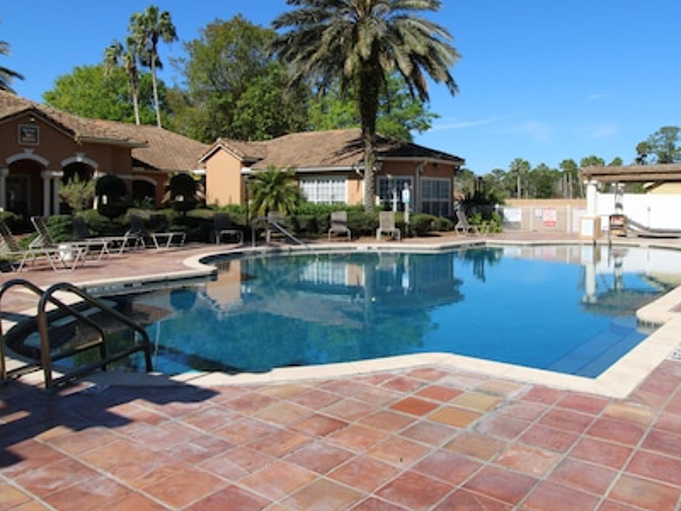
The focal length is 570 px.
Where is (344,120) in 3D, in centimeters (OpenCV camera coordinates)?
(43, -1093, 4586)

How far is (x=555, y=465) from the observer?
3.60 metres

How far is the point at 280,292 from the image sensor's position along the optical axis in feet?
42.2

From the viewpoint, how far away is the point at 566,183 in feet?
189

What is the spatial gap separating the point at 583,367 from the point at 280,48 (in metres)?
19.2

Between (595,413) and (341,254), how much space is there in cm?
1540

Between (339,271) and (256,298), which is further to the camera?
(339,271)

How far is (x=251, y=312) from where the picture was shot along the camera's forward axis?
1072 centimetres

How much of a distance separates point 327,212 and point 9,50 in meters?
23.2

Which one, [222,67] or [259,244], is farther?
[222,67]

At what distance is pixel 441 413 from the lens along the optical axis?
4626 millimetres

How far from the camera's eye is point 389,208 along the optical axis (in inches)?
1053

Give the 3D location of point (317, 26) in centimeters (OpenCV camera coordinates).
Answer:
(-86, -892, 2210)

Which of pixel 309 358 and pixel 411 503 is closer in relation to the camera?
pixel 411 503

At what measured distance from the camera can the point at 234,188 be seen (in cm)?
3035

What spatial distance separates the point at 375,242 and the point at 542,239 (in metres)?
7.27

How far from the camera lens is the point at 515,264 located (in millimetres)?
17118

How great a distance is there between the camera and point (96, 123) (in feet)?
92.6

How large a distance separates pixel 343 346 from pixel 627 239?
1945cm

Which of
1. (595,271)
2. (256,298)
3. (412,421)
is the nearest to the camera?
(412,421)

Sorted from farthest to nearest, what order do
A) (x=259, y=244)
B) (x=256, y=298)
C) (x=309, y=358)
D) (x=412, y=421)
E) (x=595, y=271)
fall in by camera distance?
(x=259, y=244), (x=595, y=271), (x=256, y=298), (x=309, y=358), (x=412, y=421)

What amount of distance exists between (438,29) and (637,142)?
5825 centimetres

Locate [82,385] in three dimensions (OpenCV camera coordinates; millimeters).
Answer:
(-2320, 1173, 5691)
